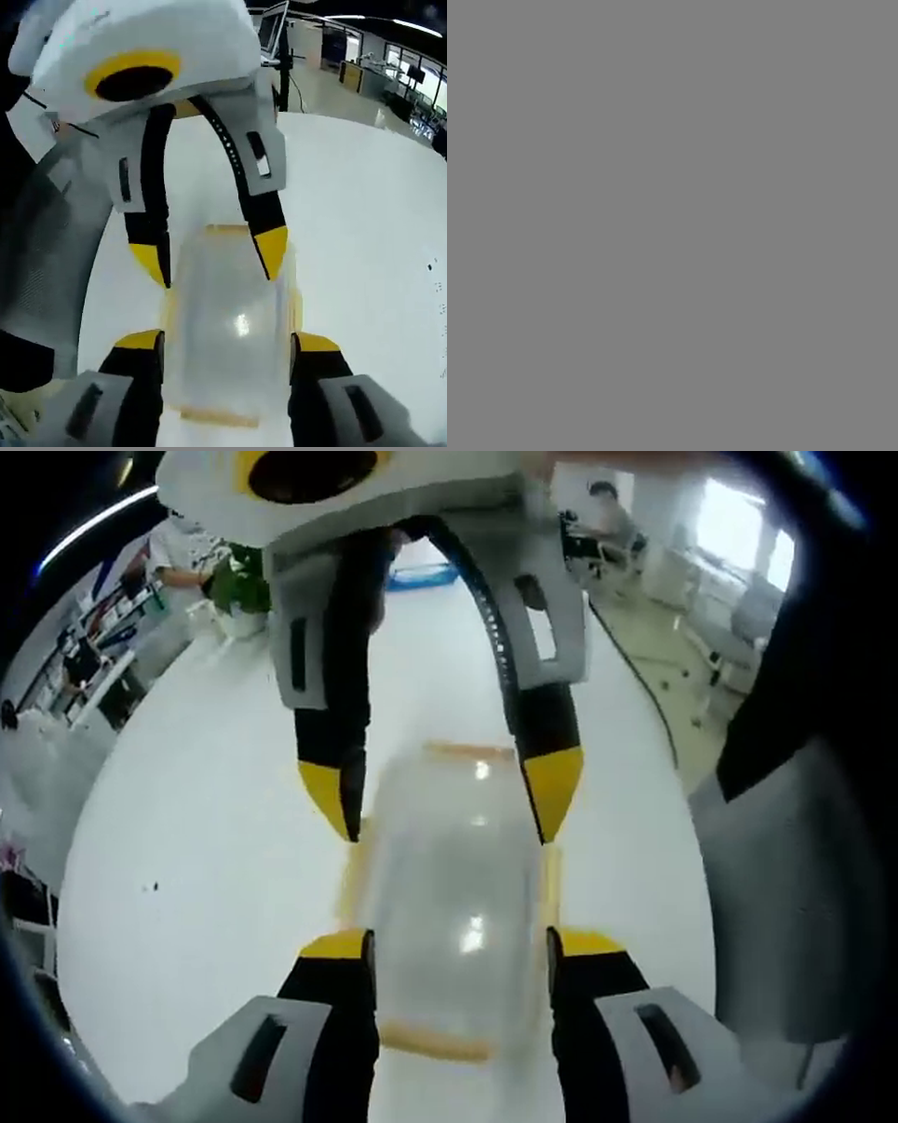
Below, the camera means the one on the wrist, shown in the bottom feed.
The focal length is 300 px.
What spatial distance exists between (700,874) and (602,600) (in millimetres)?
2929

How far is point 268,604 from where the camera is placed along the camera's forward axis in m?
0.438

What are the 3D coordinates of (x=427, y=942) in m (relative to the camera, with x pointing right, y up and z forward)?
(-0.017, -0.111, 0.195)

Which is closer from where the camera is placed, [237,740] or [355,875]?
[355,875]

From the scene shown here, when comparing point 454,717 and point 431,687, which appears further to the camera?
point 431,687

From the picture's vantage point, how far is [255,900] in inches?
8.44

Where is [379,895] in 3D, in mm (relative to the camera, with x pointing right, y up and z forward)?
(-53, -83, 217)

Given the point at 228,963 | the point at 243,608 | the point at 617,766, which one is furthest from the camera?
the point at 243,608

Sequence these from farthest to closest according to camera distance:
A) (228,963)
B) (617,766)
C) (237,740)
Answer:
(237,740), (617,766), (228,963)

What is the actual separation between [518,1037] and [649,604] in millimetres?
3603

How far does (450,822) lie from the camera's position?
0.247 meters

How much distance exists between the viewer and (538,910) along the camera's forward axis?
202 mm

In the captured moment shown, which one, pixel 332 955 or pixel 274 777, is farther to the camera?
pixel 274 777

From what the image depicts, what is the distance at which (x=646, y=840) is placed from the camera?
22.2 cm

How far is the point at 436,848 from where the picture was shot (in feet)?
0.772

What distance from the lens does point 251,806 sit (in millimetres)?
269

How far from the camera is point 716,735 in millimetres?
1238

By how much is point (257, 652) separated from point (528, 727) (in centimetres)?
61.9

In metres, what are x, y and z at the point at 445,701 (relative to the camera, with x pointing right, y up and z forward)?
(-0.004, 0.095, 0.328)

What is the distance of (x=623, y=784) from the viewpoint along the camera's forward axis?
254 millimetres

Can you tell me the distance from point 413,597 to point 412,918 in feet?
1.907

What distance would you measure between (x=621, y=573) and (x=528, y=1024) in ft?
11.862

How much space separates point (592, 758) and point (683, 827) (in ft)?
0.385
